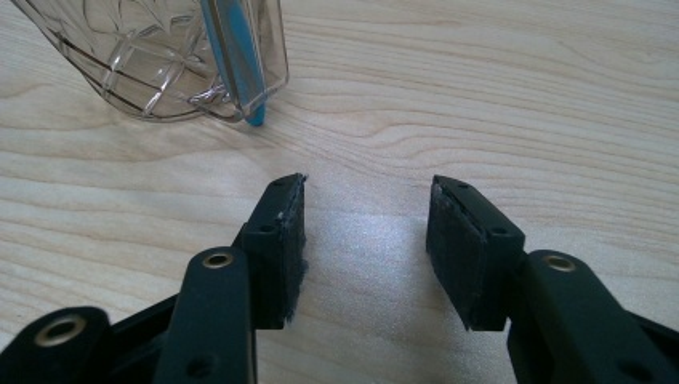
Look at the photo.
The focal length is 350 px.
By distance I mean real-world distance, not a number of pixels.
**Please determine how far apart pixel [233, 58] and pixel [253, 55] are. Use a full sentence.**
Pixel [233, 58] and pixel [253, 55] sit about 0.007 m from each other.

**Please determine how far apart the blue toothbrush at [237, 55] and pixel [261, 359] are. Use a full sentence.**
The blue toothbrush at [237, 55] and pixel [261, 359] sit about 0.085 m from each other.

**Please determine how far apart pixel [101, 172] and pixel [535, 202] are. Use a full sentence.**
Pixel [101, 172] and pixel [535, 202] sit about 0.155 m from each other.

